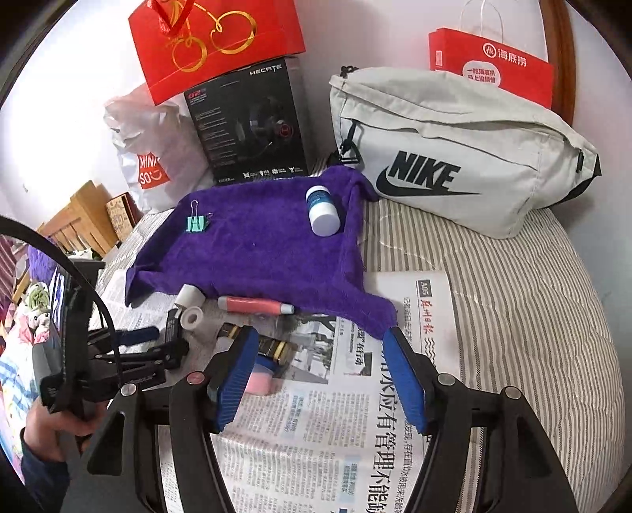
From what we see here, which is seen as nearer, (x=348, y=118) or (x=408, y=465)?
(x=408, y=465)

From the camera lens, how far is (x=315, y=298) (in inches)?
8.83

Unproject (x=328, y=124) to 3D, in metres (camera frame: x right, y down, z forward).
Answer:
(0.015, -0.298, 0.440)

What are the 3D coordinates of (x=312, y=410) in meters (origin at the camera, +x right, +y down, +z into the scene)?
(-0.007, 0.117, 0.176)

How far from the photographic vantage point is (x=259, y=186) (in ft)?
1.241

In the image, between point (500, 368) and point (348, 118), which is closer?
point (500, 368)

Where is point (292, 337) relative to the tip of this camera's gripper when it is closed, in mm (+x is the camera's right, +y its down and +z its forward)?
(-29, 30, 99)

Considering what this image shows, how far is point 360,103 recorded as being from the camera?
10.85 inches

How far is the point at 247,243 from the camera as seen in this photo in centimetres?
32.6

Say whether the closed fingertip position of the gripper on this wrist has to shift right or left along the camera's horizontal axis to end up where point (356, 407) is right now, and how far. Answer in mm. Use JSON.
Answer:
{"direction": "right", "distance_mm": 28}

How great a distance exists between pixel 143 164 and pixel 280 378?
48.3cm

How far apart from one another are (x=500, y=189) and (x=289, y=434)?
32.7 centimetres

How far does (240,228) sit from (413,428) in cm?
33.9

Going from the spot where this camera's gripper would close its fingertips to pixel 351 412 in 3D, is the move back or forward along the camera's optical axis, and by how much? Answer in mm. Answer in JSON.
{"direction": "forward", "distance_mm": 40}

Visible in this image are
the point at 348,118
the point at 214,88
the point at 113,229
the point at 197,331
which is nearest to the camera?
the point at 197,331

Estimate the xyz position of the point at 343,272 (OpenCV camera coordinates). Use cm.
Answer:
(2.0, 0.3, 22.0)

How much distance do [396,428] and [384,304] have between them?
0.106 metres

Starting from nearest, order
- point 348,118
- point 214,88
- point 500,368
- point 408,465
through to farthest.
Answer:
point 408,465
point 500,368
point 348,118
point 214,88

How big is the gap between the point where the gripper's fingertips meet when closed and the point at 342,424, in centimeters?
9.5

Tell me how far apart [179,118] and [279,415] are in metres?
0.559

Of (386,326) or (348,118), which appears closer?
(386,326)

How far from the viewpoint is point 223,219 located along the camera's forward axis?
1.249 feet

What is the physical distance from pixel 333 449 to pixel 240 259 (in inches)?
9.75

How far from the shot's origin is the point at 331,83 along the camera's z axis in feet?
0.892

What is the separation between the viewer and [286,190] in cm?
37.0

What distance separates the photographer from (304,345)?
0.220m

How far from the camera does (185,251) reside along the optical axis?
342mm
